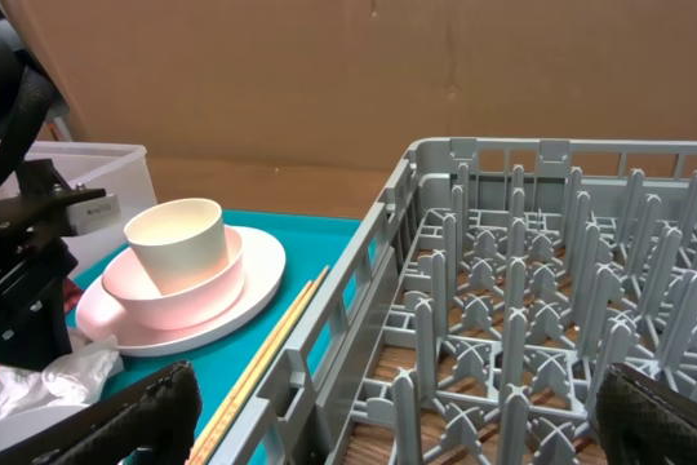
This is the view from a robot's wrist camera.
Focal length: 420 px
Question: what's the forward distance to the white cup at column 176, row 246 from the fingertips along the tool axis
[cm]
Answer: 21.3 cm ahead.

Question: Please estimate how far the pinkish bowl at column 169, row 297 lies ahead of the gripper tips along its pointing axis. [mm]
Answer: Approximately 206 mm.

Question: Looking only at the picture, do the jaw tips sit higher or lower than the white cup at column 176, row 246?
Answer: In the picture, the jaw tips appear lower than the white cup at column 176, row 246.

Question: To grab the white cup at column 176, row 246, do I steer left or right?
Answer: That's left.

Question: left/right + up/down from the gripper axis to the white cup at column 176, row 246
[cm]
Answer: Move the gripper 17.1 cm left and 7.3 cm down.

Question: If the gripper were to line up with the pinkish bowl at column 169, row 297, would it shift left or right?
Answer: Going by the photo, left.

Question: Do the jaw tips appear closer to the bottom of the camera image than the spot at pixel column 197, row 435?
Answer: No.

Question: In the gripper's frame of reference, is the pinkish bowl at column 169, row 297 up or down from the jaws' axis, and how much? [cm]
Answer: It's 11.5 cm down in the gripper's frame.

